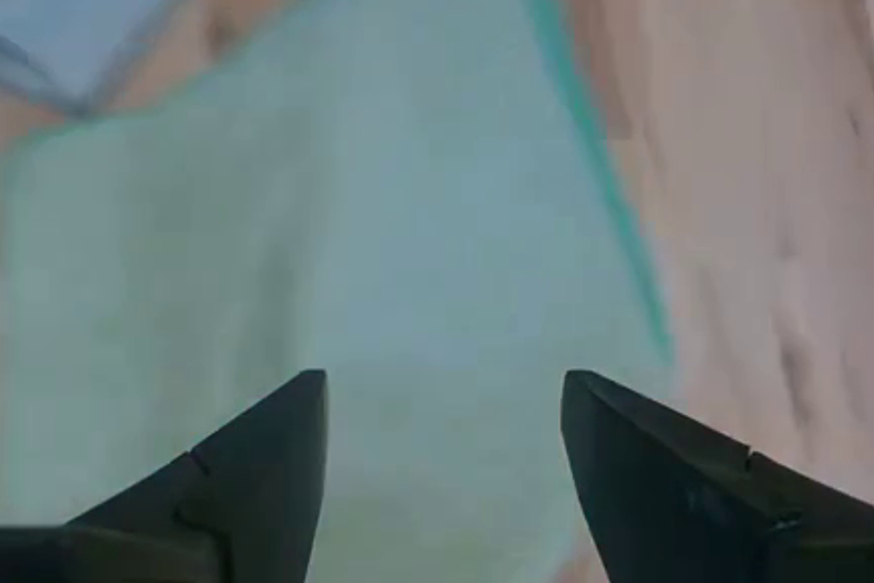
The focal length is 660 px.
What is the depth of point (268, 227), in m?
0.326
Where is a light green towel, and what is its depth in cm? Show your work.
Pixel: (351, 217)
Edge pixels: (1, 277), (648, 277)
Span in the image = 648 - 1 = 647 px
Actual span: about 33.1 cm
Depth = focal length * actual span / span in the image = 660 * 33.1 / 647 = 33.8 cm
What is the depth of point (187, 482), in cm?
6.7
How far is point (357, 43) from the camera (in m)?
0.330
